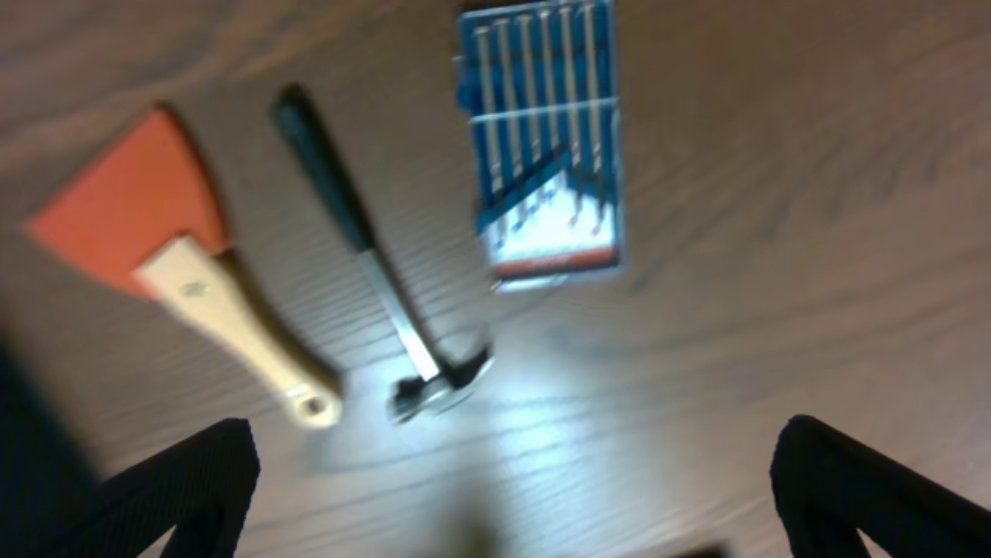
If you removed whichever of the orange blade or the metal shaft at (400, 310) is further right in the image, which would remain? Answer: the orange blade
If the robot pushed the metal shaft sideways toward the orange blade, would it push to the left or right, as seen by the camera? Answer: left
